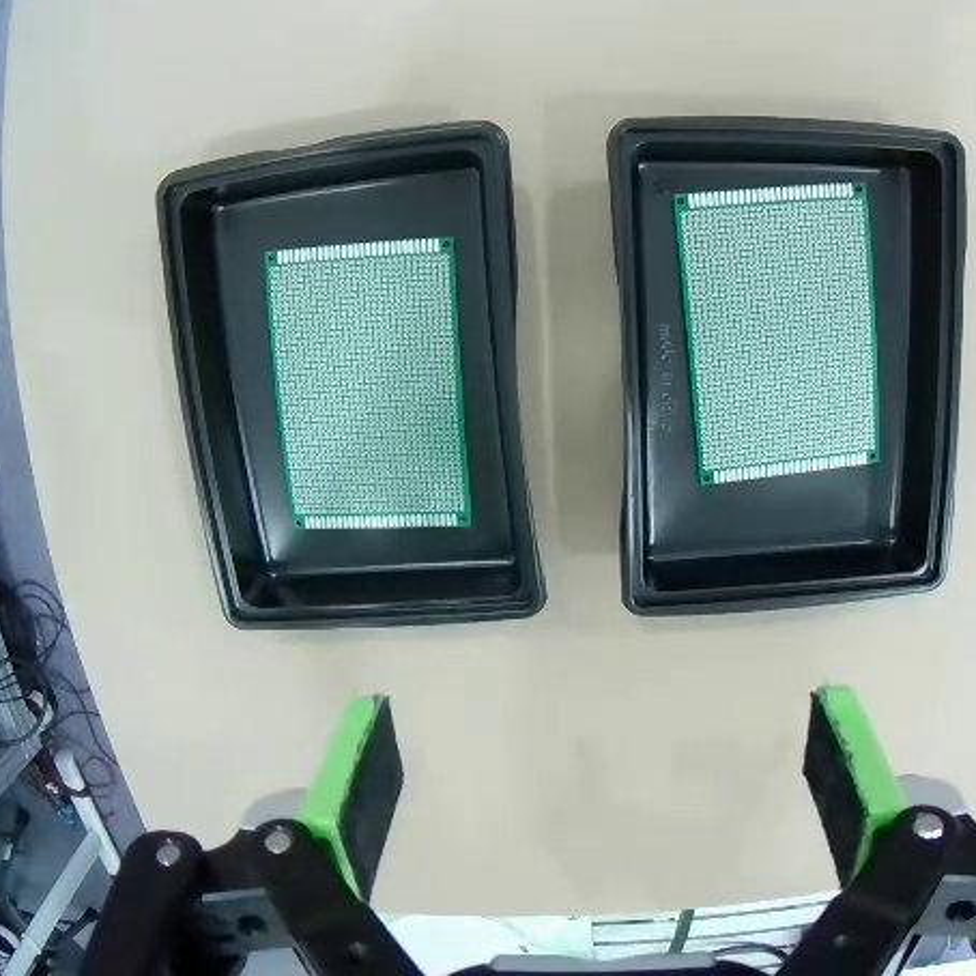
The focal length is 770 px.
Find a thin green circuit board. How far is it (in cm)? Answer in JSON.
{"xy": [777, 261], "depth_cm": 29.9}
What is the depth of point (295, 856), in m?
0.09
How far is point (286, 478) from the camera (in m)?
0.32
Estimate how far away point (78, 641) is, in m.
0.34
